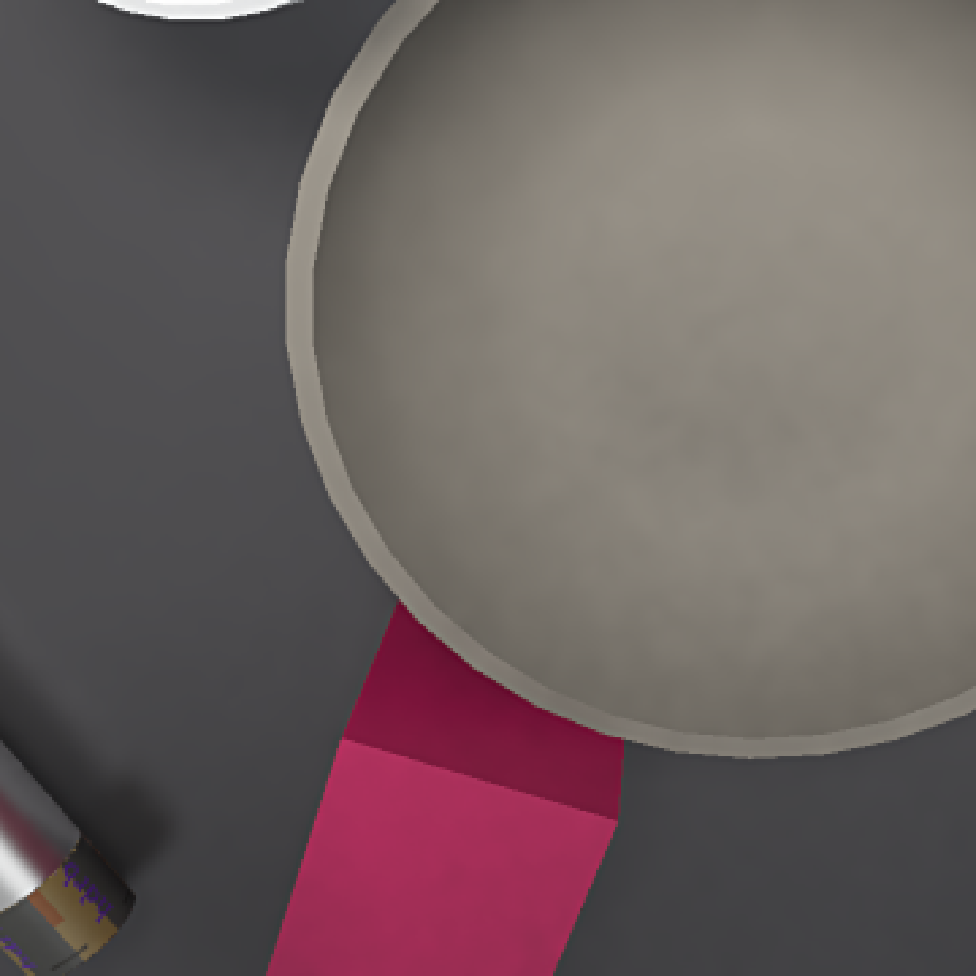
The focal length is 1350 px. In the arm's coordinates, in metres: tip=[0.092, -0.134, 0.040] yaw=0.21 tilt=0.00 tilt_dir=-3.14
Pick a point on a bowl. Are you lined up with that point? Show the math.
Bowl: pixel (768, 345)
Going straight down, the gripper lands at: (678, 360)
Error right in the picture: about 0.012 m
Error up in the picture: about 0.002 m
Picture right, in the arm's axes = (cos(yaw), sin(yaw)) = (cos(0.21), sin(0.21)) = (0.978, 0.208)
Picture up, in the arm's axes = (-sin(yaw), cos(yaw)) = (-0.208, 0.978)
Move = error right * picture right + error up * picture up = 0.012 * (0.978, 0.208) + 0.002 * (-0.208, 0.978) = (0.011, 0.004) m
New position = tip + move = (0.092, -0.134) + (0.011, 0.004) = (0.103, -0.130) m
Length of the move = sqrt(0.011^2 + 0.004^2) = 0.012 m
Lined up (within 0.02 m)? 0.012 < 0.02, so yes
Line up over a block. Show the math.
Block: pixel (448, 825)
Going straight down, the gripper lands at: (678, 360)
Error right in the picture: about -0.026 m
Error up in the picture: about -0.044 m
Picture right, in the arm's axes = (cos(yaw), sin(yaw)) = (cos(0.21), sin(0.21)) = (0.978, 0.208)
Picture up, in the arm's axes = (-sin(yaw), cos(yaw)) = (-0.208, 0.978)
Move = error right * picture right + error up * picture up = -0.026 * (0.978, 0.208) + (-0.044) * (-0.208, 0.978) = (-0.016, -0.048) m
New position = tip + move = (0.092, -0.134) + (-0.016, -0.048) = (0.076, -0.182) m
Length of the move = sqrt((-0.016)^2 + (-0.048)^2) = 0.051 m
Lined up before moving (within 0.02 m)? 0.051 >= 0.02, so no
